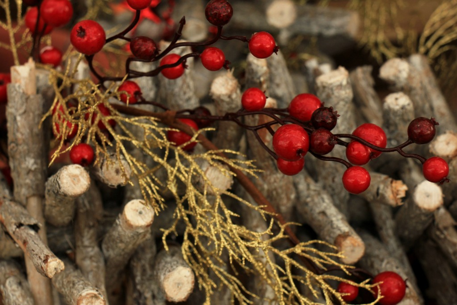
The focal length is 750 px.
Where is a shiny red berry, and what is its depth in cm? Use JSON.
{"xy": [290, 142], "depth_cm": 23.5}
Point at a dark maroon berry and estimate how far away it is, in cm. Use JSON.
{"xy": [421, 130], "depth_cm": 23.6}
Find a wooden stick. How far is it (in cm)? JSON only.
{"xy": [174, 274], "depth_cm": 27.2}
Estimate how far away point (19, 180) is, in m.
0.283
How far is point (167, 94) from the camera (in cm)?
31.3
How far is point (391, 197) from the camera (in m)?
0.286
